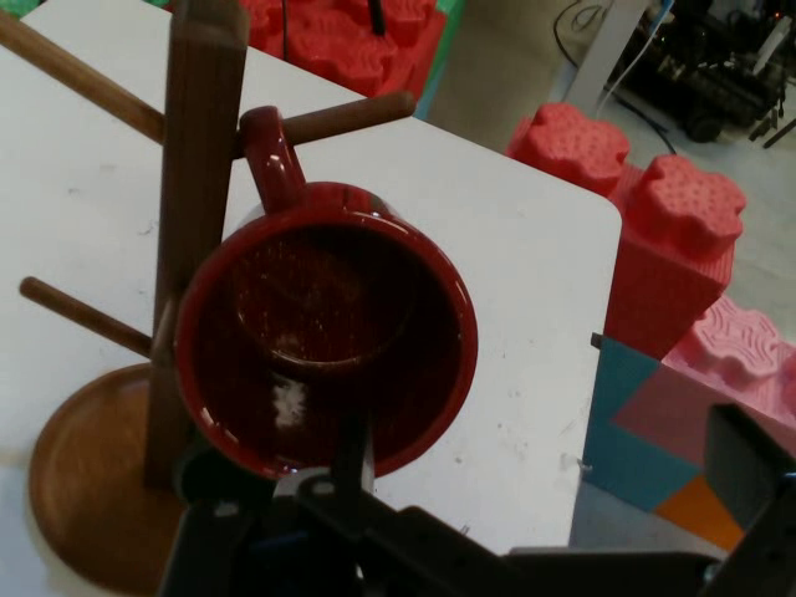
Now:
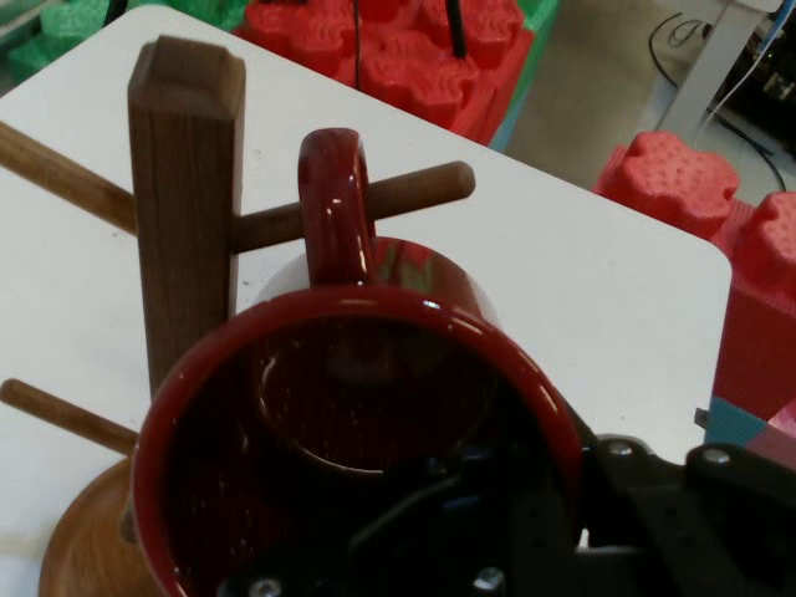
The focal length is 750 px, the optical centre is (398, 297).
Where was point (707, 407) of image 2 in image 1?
[600, 334]
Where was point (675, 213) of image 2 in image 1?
[575, 174]
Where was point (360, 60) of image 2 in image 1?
[287, 36]
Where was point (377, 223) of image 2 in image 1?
[313, 181]
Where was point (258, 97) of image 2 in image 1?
hidden
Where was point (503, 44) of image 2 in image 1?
[418, 23]
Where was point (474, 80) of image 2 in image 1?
[393, 56]
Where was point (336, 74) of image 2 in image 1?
[265, 48]
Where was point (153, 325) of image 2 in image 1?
[167, 221]
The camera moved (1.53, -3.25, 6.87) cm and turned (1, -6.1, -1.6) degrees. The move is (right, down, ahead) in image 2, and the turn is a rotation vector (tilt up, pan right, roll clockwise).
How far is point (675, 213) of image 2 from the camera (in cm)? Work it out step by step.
Match in image 1: (575, 174)
Lens distortion: small
Without the rotation = (575, 174) rotated by (-1, 6.1, 1.6) degrees = (665, 190)
Parallax in y = 190 - 213 = -23 px
Pixels from centre = 190 - 297 = -107 px
Depth = (focal length × move down - pixels from centre × move ahead) / parallax = (750 × (-3.25) - (-107) × 6.87) / (-23) = (-2437.5 - (-735.09)) / (-23) = -1702.41 / (-23) = 74.0 cm
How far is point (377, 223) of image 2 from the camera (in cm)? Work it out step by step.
Match in image 1: (313, 181)
Lens distortion: small
Without the rotation = (313, 181) rotated by (-1, 6.1, 1.6) degrees = (396, 194)
Parallax in y = 194 - 223 = -29 px
Pixels from centre = 194 - 297 = -103 px
Depth = (focal length × move down - pixels from centre × move ahead) / parallax = (750 × (-3.25) - (-103) × 6.87) / (-29) = (-2437.5 - (-707.61)) / (-29) = -1729.89 / (-29) = 59.7 cm
